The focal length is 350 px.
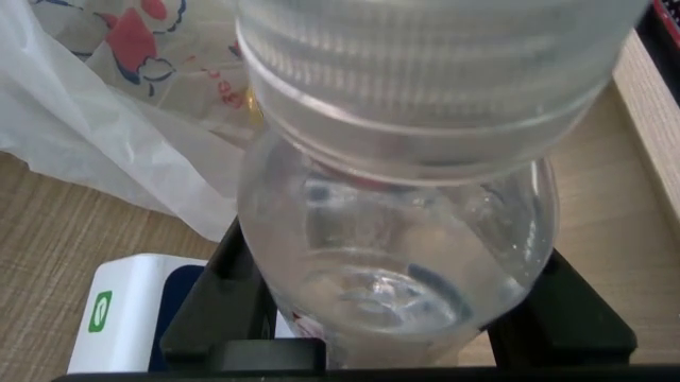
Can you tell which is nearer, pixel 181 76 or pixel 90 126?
pixel 90 126

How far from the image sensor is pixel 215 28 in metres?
0.279

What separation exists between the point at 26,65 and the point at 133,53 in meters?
0.103

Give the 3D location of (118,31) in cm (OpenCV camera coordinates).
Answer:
(-14.7, -10.6, 22.8)

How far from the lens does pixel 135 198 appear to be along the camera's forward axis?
193mm

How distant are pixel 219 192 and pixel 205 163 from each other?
0.025 m

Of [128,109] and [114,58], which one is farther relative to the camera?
[114,58]

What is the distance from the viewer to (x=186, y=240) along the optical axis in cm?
22.1

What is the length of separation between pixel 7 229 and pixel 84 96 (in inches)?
3.29

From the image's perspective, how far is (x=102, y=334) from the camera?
153 millimetres

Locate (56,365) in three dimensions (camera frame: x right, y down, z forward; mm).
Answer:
(-141, 88, 170)

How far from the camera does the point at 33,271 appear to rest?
0.174 m

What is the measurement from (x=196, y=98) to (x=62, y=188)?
10.7cm

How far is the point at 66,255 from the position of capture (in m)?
0.182

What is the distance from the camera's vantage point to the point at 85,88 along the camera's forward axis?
15.4 centimetres

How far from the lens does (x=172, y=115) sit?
9.41 inches

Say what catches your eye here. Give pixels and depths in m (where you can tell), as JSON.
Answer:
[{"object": "clear bottle", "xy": [398, 202]}, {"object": "scanner box", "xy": [134, 317], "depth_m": 0.157}]
